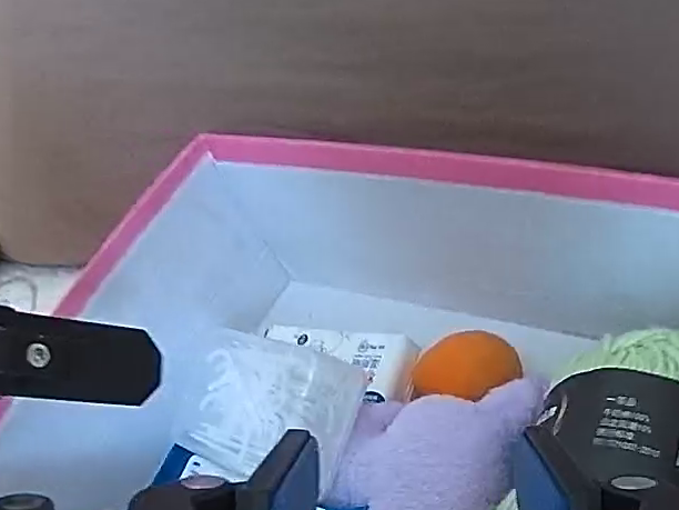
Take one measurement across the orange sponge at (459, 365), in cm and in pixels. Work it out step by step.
Real span ≈ 4.7 cm
Edge pixels: (413, 365), (522, 365)
Apparent span = 522 - 413 = 109 px
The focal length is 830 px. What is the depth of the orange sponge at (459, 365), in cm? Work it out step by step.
Distance from the camera = focal length * real span / apparent span = 830 * 4.7 / 109 = 35.8 cm
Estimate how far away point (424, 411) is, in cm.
32.5
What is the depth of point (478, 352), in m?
0.344
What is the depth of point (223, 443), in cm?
34.5
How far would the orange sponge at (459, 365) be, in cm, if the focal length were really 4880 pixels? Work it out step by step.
Distance from the camera = focal length * real span / apparent span = 4880 * 4.7 / 109 = 210.4 cm
